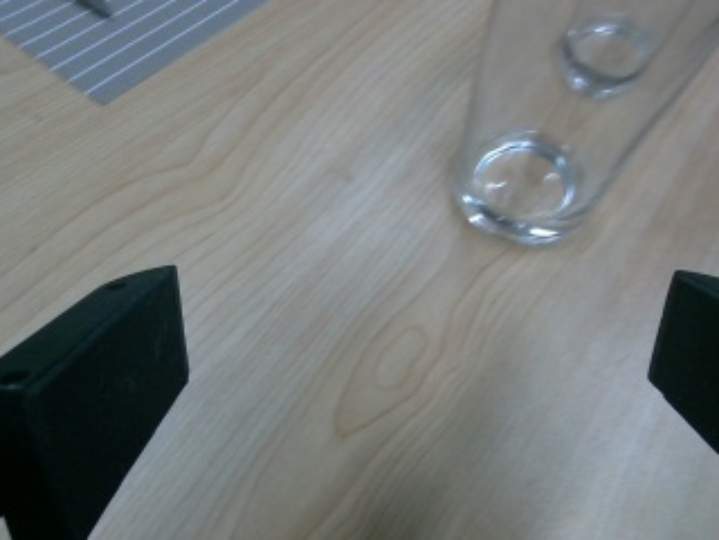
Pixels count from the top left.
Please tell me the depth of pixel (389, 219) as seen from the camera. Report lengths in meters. approx. 0.193 meters
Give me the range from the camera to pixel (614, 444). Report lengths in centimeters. approx. 15.2 centimeters
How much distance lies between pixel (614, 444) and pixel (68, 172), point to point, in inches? approx. 9.0 inches
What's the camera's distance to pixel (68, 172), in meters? approx. 0.203 meters
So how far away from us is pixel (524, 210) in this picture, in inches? approx. 7.0 inches
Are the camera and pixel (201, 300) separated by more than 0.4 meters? no
